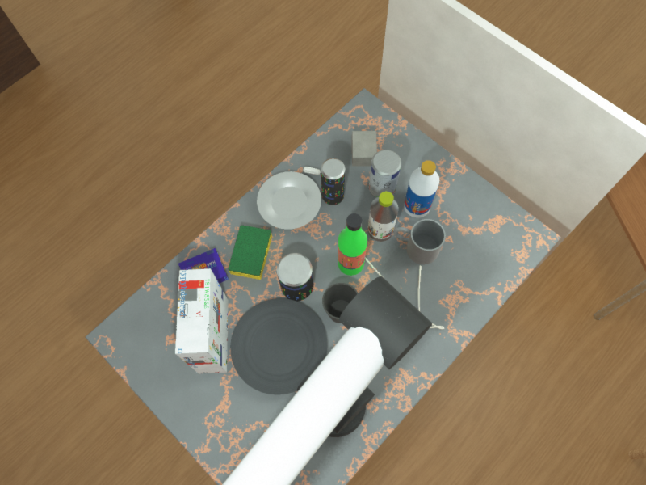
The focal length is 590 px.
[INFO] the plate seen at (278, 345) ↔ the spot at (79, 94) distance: 6.3 ft
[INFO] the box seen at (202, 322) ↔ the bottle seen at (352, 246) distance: 1.1 ft
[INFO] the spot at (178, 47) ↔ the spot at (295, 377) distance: 6.6 ft
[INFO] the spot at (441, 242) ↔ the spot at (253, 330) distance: 1.5 ft
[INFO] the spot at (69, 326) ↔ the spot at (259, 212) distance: 4.1 ft
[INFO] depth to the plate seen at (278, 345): 4.1 ft
